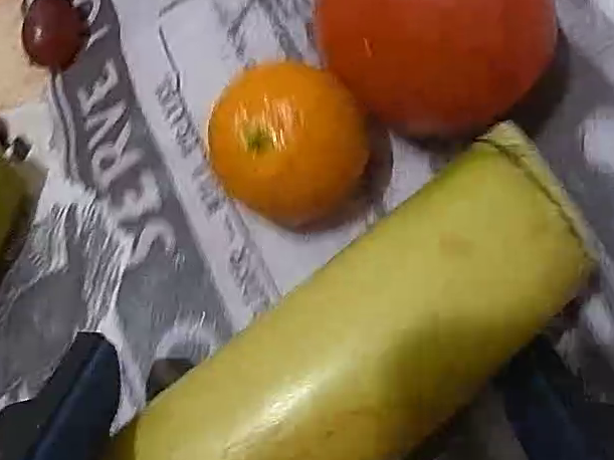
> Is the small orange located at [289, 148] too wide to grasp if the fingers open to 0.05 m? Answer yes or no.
No
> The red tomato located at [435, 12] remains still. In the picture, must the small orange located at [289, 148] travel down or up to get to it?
Up
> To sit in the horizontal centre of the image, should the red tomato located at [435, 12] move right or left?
Left
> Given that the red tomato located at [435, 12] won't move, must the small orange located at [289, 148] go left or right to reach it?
Right
